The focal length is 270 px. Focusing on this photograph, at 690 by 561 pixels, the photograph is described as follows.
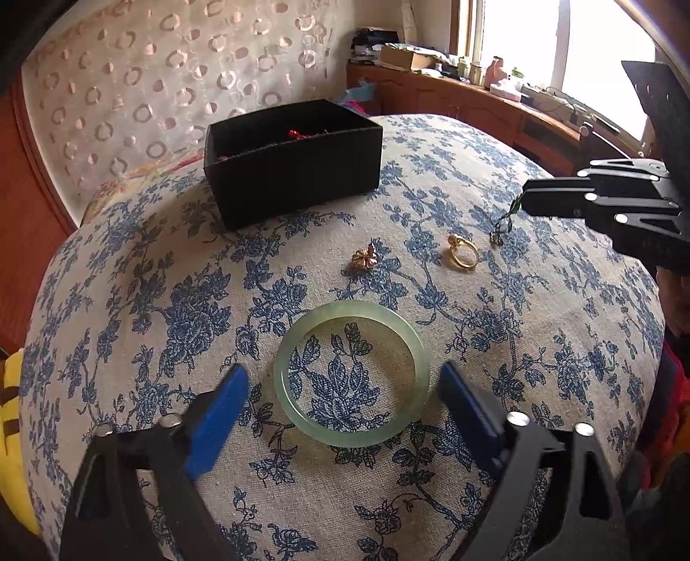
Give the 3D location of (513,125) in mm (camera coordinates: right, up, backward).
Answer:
(804, 798, -876)

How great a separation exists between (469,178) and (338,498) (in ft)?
0.916

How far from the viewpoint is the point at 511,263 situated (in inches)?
6.36

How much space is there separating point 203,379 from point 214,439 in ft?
0.175

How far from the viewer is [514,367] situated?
0.384 feet

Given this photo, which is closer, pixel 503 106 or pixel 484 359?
pixel 484 359

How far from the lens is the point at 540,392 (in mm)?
107

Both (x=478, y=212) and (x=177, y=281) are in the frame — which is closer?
(x=177, y=281)

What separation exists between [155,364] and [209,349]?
39 mm

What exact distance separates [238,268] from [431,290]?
12.0 cm

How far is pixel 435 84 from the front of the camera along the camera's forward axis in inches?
43.75

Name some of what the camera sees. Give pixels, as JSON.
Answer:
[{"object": "gold ring", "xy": [464, 255]}, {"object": "pale green jade bangle", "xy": [352, 373]}]

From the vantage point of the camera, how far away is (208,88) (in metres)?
1.254

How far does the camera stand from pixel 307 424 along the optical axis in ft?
0.335

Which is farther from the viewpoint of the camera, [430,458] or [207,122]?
[207,122]

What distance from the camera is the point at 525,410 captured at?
10.2 centimetres

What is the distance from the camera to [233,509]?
0.079 meters

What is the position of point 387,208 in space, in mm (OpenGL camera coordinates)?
(33, 65, -194)
